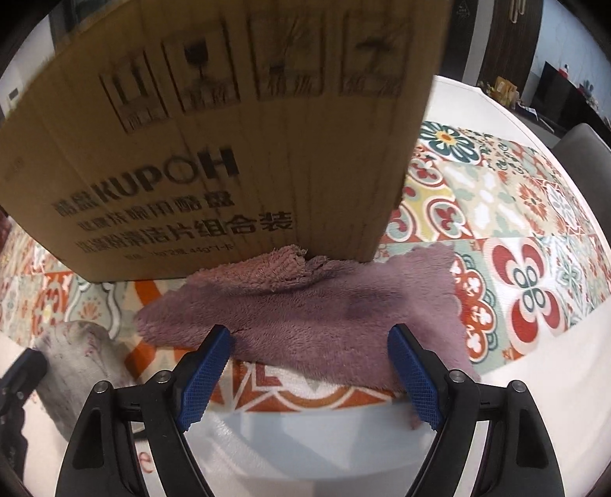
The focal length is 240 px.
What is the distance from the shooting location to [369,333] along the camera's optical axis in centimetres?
11.6

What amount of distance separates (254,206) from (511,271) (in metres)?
0.20

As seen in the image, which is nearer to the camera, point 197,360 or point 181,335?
point 197,360

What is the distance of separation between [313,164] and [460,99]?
1.634 feet

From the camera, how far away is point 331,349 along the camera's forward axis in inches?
4.45

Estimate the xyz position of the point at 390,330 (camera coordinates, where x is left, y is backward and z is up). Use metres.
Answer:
(-0.042, -0.109, -0.040)

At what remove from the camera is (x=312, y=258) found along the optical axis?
5.08 inches

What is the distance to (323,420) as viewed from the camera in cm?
10.2

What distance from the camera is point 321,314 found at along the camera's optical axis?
0.12 m

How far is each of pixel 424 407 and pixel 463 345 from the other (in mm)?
61

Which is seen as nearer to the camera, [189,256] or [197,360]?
[197,360]

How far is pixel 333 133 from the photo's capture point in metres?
0.07

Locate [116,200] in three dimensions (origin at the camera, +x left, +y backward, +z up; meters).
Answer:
(0.079, -0.077, 0.021)

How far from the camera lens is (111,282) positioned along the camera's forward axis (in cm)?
15.0

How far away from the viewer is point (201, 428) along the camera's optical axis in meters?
0.10

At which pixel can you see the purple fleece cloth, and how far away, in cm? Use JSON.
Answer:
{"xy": [325, 305], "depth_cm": 12.8}

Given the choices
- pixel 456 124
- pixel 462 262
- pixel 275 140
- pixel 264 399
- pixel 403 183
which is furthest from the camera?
pixel 456 124

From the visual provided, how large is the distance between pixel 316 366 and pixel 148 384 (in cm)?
7.9
